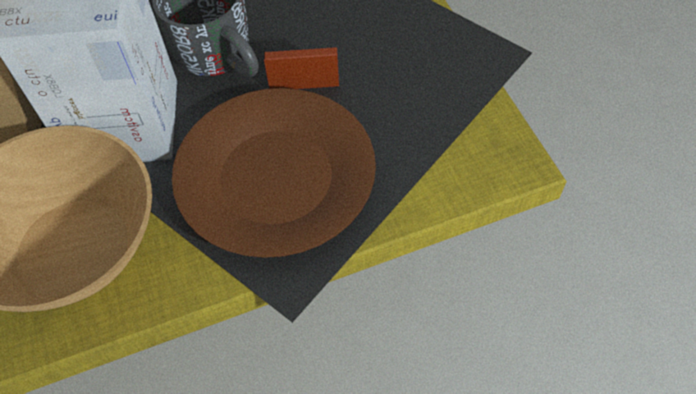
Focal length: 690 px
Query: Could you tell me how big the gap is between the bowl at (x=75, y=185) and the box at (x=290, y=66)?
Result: roughly 5 inches
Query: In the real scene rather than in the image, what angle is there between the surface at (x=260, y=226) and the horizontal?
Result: roughly 26°
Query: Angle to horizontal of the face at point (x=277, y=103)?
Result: roughly 19°
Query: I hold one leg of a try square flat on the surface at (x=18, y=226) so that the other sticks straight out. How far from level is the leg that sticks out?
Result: roughly 33°
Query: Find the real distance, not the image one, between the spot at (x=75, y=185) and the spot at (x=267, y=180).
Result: roughly 6 inches
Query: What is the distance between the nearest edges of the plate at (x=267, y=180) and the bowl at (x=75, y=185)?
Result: roughly 1 inch
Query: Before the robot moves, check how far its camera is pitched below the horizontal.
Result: roughly 58°
